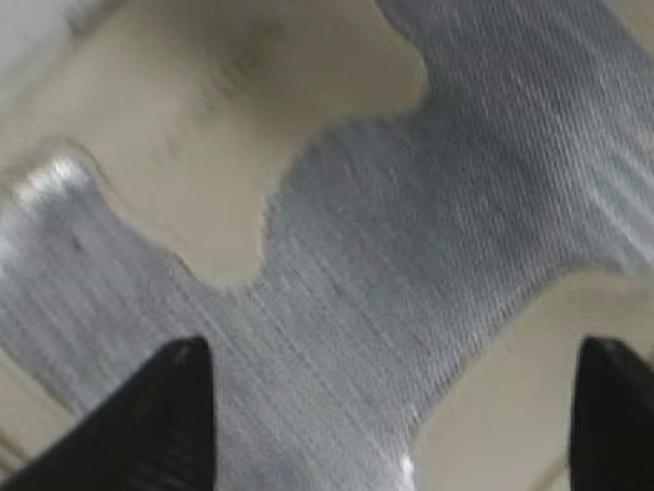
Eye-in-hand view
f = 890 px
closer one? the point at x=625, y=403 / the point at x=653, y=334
The point at x=625, y=403.

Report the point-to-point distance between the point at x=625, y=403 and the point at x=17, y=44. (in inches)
12.2 inches.

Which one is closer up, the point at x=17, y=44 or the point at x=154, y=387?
The point at x=154, y=387.

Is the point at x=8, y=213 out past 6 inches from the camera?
Yes.

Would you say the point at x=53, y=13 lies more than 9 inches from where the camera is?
Yes.

